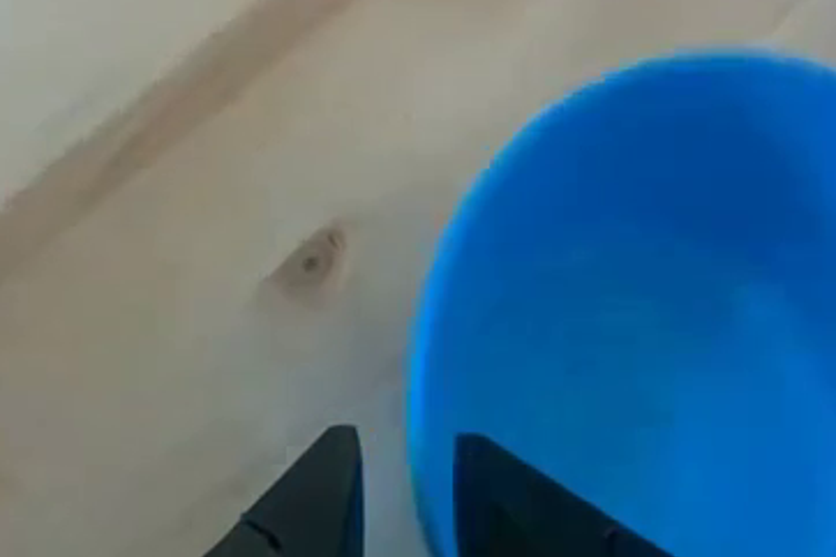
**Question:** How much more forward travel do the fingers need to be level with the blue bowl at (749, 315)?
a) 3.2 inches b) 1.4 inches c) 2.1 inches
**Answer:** c

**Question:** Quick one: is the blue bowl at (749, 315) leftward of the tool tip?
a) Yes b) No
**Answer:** b

